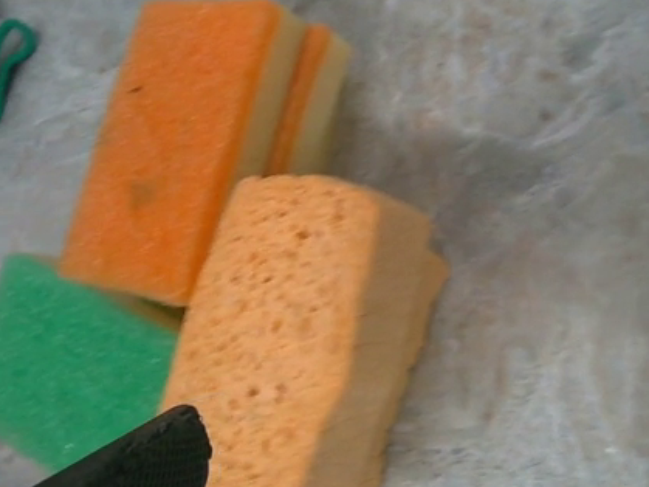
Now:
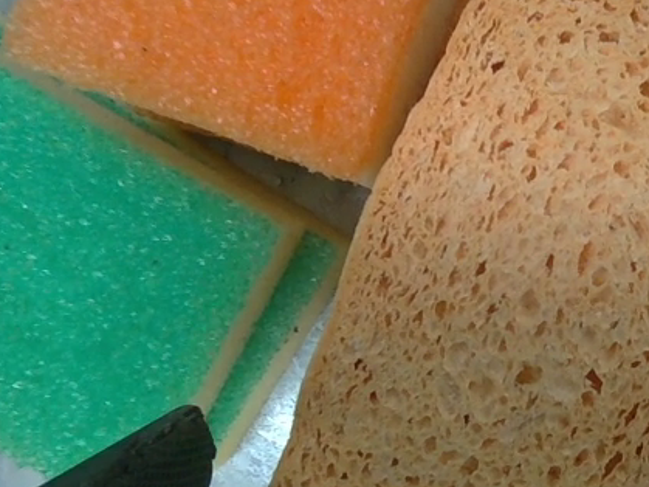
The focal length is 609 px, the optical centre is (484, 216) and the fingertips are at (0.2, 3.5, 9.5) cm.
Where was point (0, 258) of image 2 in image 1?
[66, 378]
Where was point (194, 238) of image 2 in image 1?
[146, 353]
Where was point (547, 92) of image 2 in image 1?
[258, 246]
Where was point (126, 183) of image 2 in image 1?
[114, 330]
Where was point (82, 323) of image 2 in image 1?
[100, 407]
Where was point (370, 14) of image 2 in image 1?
[187, 226]
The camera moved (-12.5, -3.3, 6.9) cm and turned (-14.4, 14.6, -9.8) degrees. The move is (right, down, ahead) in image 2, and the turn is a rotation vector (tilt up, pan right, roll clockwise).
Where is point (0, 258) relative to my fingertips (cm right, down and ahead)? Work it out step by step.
In image 1: (66, 378)
Lens distortion: small
Corrected for the turn = (66, 378) rotated by (14.4, -14.6, 9.8) degrees = (-217, 137)
Disparity in x = -217 - 0 = -217 px
Pixels from centre = -217 - 484 = -701 px
Depth = (focal length × move right - pixels from centre × move ahead) / disparity = (609 × (-12.5) - (-701) × 6.9) / (-217) = (-7612.5 - (-4836.9)) / (-217) = -2775.6 / (-217) = 12.8 cm
Right of the camera = (x - centre x) × depth / focal length = (0 - 484) × 12.8 / 609 = -10.2 cm
Down from the camera = (y - centre y) × depth / focal length = (258 - 216) × 12.8 / 609 = 0.9 cm
Offset = (right, down, depth) - fingertips = (-10.2, 0.9, 12.8) - (0.2, 3.5, 9.5) = (-10.4, -2.6, 3.3) cm
If I closed now, would that point be between the fingertips? no
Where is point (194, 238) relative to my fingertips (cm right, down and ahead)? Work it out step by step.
In image 1: (146, 353)
Lens distortion: small
Corrected for the turn = (146, 353) rotated by (14.4, -14.6, 9.8) degrees = (-98, 124)
Disparity in x = -98 - 194 = -292 px
Pixels from centre = -98 - 484 = -582 px
Depth = (focal length × move right - pixels from centre × move ahead) / disparity = (609 × (-12.5) - (-582) × 6.9) / (-292) = (-7612.5 - (-4015.8)) / (-292) = -3596.7 / (-292) = 12.3 cm
Right of the camera = (x - centre x) × depth / focal length = (194 - 484) × 12.3 / 609 = -5.9 cm
Down from the camera = (y - centre y) × depth / focal length = (238 - 216) × 12.3 / 609 = 0.4 cm
Offset = (right, down, depth) - fingertips = (-5.9, 0.4, 12.3) - (0.2, 3.5, 9.5) = (-6.1, -3.1, 2.8) cm
If I closed now, would that point be between the fingertips? no
